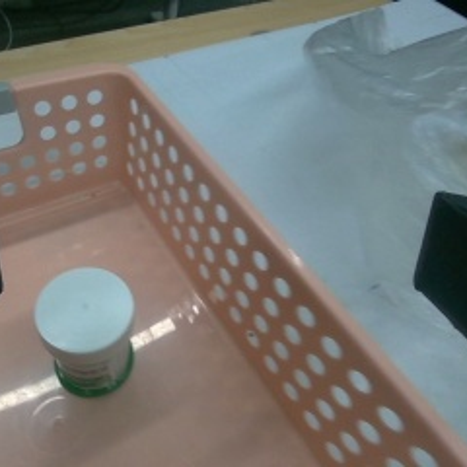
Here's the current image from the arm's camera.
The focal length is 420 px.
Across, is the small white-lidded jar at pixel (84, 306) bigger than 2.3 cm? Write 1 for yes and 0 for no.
1
